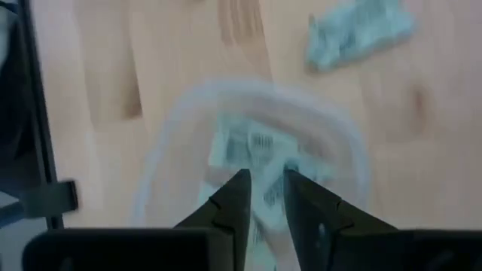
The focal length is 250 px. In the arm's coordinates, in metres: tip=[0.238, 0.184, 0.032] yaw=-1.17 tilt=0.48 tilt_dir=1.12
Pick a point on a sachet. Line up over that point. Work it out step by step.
Sachet: pixel (268, 202)
Going straight down, the gripper lands at: (279, 168)
Offset right in the picture ~ -0.008 m
Offset up in the picture ~ -0.021 m
Picture right, in the arm's axes = (cos(yaw), sin(yaw)) = (cos(-1.17), sin(-1.17)) = (0.390, -0.921)
Picture up, in the arm's axes = (-sin(yaw), cos(yaw)) = (0.921, 0.390)
Move = offset right * picture right + offset up * picture up = -0.008 * (0.390, -0.921) + (-0.021) * (0.921, 0.390) = (-0.022, -0.001) m
Goal = tip + move = (0.238, 0.184) + (-0.022, -0.001) = (0.216, 0.183) m
Length of the move = sqrt((-0.022)**2 + (-0.001)**2) = 0.022 m
Lined up before moving (within 0.02 m)? 0.022 >= 0.02, so no
